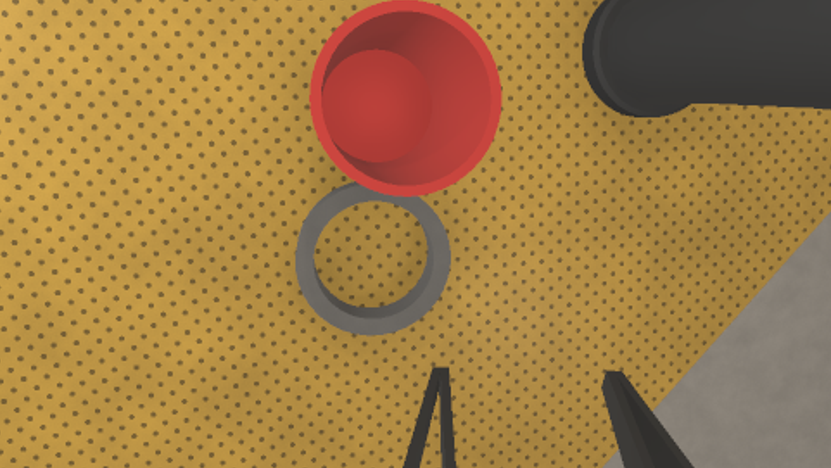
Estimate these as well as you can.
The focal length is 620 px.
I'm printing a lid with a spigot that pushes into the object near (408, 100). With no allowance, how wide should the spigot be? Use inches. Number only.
2.8
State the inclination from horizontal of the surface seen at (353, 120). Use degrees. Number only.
0
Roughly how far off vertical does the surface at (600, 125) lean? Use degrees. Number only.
90
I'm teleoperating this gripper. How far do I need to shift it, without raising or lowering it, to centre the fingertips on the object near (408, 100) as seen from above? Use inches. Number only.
2.2
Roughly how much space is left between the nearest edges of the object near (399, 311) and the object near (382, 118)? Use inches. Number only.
0.3
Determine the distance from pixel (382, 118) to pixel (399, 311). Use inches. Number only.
4.9
